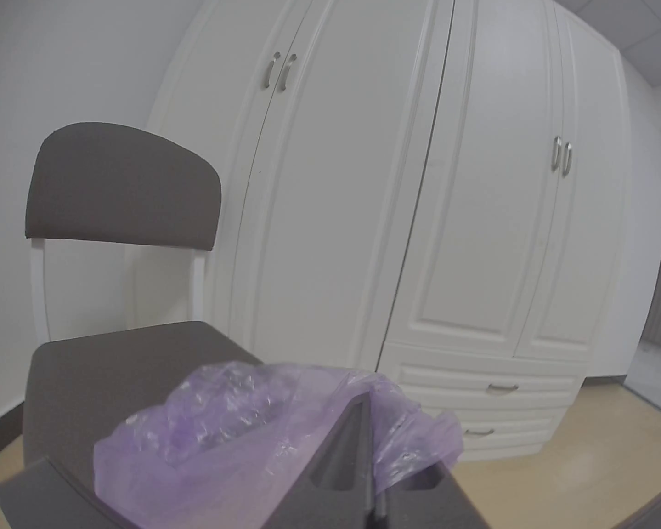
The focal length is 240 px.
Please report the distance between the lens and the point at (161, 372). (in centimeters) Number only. 30.3
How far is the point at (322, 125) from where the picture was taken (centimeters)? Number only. 51.8
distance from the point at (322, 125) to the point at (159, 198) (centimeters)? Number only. 37.9
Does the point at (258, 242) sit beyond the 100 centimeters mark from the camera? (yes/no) no
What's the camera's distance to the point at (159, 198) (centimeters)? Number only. 40.9
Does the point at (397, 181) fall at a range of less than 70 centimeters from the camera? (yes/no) yes
